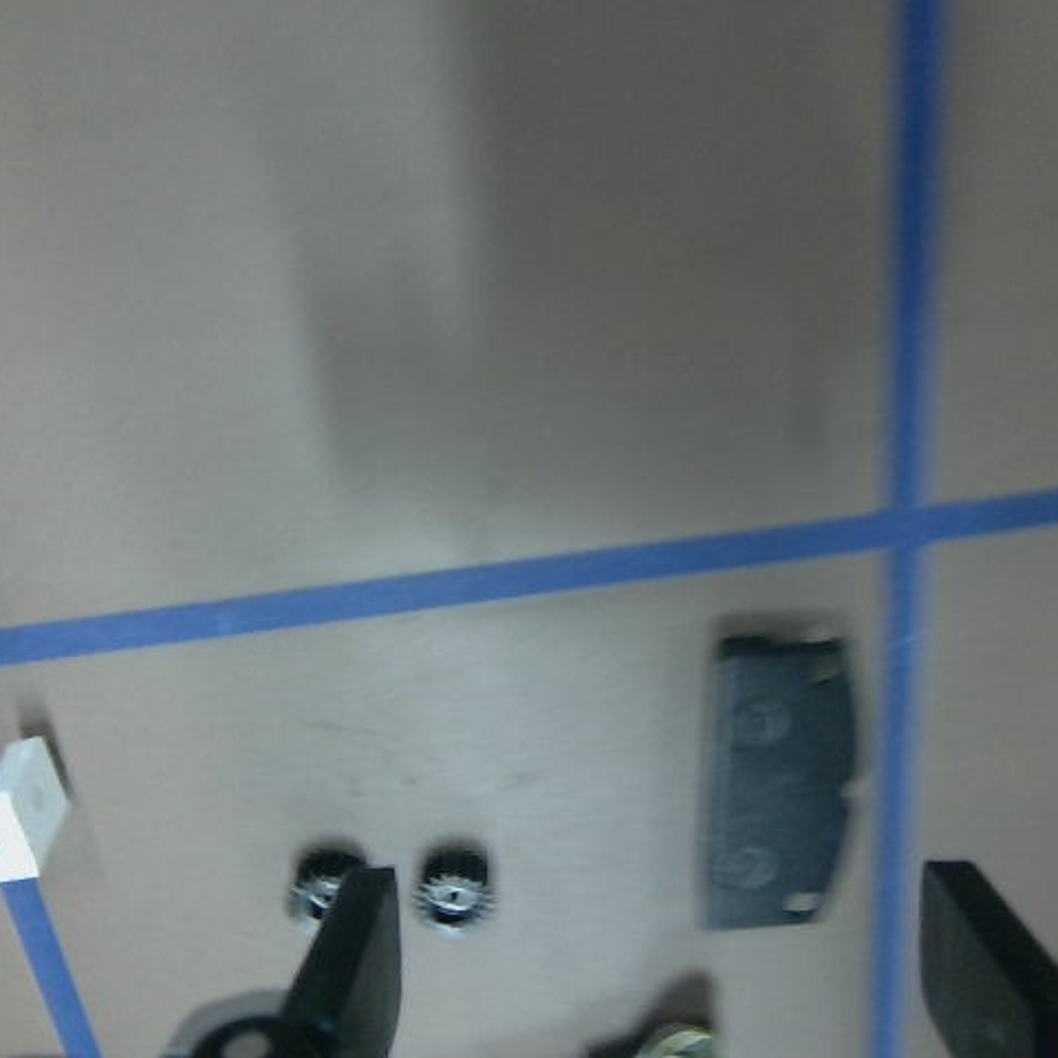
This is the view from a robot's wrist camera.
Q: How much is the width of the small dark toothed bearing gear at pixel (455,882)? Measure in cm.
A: 2.0
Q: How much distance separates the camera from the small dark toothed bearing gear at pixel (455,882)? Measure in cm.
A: 27.8
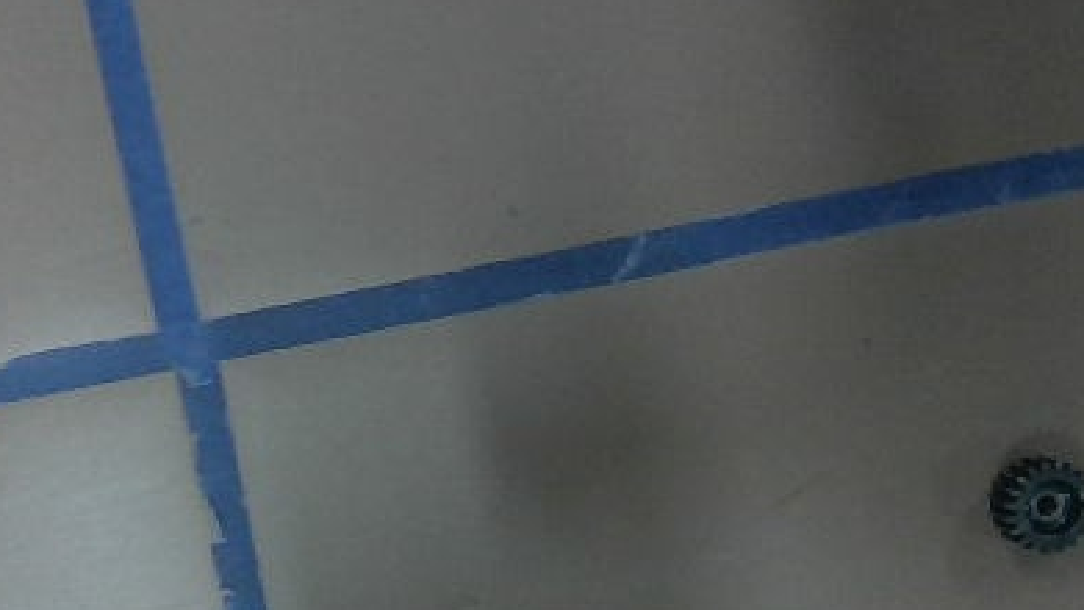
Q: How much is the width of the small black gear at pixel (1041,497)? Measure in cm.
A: 2.4
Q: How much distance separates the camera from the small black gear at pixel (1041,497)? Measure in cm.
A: 30.0
